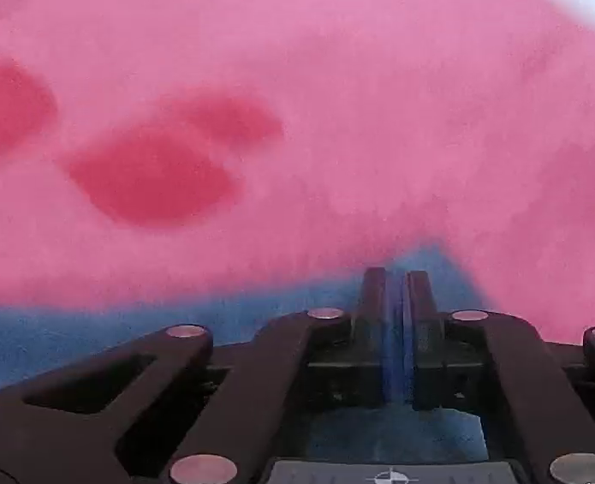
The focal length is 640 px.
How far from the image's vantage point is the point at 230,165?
0.22m

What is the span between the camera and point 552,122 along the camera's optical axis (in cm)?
24.7

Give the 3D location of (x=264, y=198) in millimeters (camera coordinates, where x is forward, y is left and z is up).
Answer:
(211, 11, 14)

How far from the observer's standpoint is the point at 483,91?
0.822ft

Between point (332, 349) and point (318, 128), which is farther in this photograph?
point (318, 128)

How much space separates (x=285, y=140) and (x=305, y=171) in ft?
0.05

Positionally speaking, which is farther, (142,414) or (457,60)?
(457,60)

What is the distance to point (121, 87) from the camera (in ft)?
0.74

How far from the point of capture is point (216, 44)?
0.24 m

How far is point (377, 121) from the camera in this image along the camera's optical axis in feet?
0.77

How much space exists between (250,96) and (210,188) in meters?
0.04

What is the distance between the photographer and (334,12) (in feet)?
0.86

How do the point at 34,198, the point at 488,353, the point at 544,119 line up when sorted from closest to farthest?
the point at 488,353 < the point at 34,198 < the point at 544,119

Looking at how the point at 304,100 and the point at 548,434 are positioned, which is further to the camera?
the point at 304,100

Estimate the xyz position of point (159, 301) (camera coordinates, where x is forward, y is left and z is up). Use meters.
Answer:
(0.185, 0.040, -0.018)

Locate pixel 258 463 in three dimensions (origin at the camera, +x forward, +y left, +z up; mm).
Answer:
(71, 5, -25)

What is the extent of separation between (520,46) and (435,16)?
0.04 m

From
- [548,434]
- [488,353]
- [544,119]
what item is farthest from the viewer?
[544,119]

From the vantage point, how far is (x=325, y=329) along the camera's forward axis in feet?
0.35

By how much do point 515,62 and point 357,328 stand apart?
196mm

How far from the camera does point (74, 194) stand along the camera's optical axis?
7.90 inches

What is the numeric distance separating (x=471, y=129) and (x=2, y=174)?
0.566ft

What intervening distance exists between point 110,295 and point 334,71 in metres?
0.12
